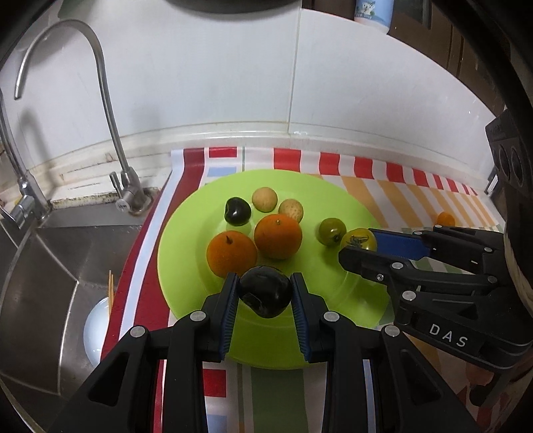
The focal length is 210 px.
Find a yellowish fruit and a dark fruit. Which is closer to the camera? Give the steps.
Yellowish fruit: pixel (291, 208), depth ≈ 19.8 cm
Dark fruit: pixel (263, 287), depth ≈ 10.1 cm
Depths: 10.1 < 19.8
Closer: dark fruit
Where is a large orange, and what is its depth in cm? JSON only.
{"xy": [278, 233], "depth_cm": 16.5}
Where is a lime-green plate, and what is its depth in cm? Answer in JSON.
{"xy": [267, 343], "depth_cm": 12.2}
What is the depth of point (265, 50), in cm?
19.2
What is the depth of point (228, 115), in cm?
26.2
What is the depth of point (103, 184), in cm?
26.6
